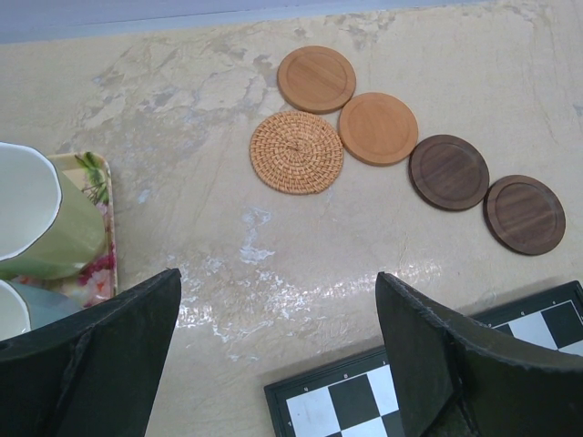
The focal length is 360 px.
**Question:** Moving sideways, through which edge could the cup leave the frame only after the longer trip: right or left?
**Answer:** right

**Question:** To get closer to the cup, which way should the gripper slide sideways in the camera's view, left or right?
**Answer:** left

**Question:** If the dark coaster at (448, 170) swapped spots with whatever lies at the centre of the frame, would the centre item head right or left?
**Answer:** right

